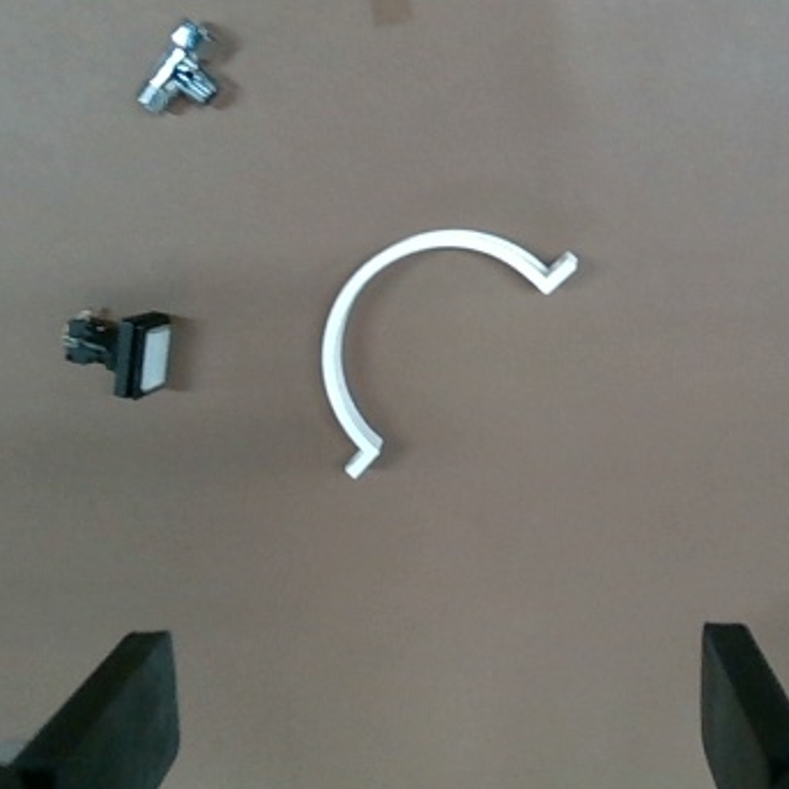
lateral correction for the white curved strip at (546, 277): 38 mm right
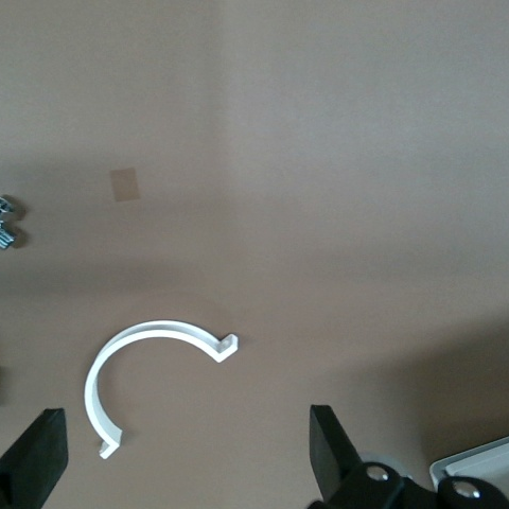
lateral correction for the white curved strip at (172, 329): 36 mm left
